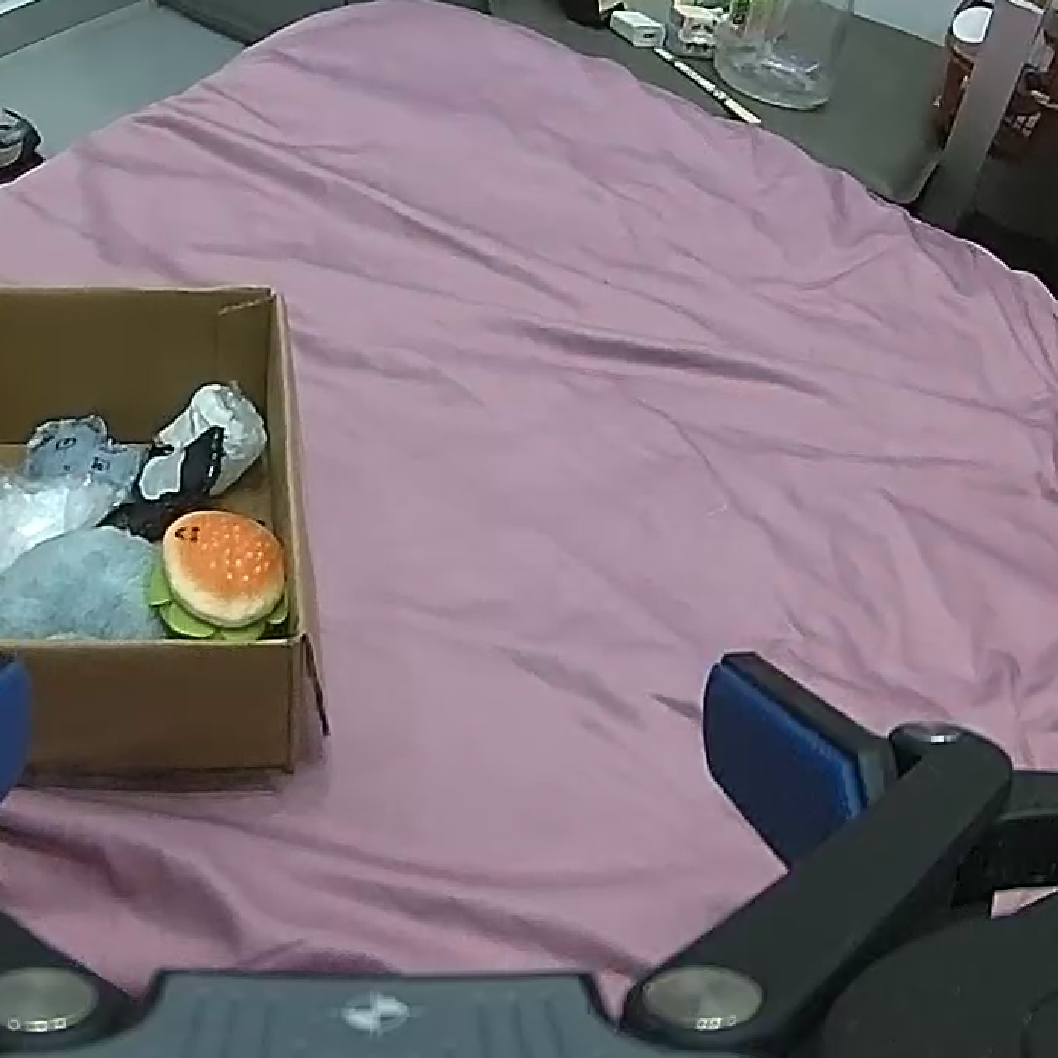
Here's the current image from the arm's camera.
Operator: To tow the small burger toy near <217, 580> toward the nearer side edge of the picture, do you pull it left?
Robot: yes
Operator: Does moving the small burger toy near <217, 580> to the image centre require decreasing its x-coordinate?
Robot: no
